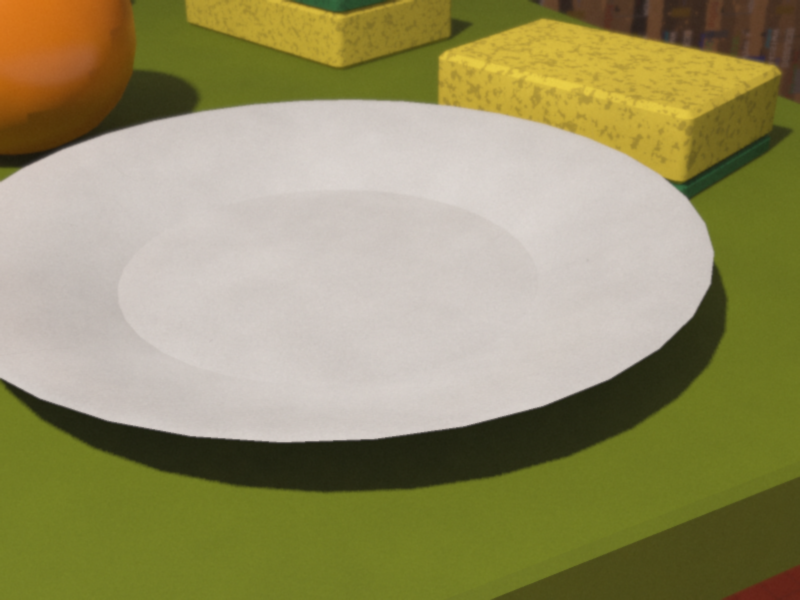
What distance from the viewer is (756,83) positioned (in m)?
0.350

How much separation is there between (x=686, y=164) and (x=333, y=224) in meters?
0.108

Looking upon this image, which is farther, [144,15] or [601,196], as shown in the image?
[144,15]

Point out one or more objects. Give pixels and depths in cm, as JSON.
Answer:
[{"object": "plate", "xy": [337, 270], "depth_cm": 28.9}]

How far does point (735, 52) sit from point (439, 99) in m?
2.661

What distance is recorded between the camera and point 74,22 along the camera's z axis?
1.108 feet

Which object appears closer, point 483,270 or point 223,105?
point 483,270

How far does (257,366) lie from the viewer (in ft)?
0.811

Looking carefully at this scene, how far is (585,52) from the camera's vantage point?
14.80 inches

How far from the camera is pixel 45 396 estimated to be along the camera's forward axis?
0.690 feet

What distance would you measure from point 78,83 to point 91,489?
17.2 cm

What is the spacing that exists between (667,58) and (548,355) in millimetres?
174

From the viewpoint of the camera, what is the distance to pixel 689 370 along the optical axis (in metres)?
0.253

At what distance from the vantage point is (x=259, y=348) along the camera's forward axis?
254 millimetres

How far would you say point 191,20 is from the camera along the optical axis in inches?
20.39

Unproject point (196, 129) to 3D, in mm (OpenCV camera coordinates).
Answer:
(-64, -54, 347)

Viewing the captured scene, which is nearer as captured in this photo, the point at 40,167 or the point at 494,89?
the point at 40,167

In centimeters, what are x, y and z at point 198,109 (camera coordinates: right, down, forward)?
(-7.6, -7.2, 41.5)
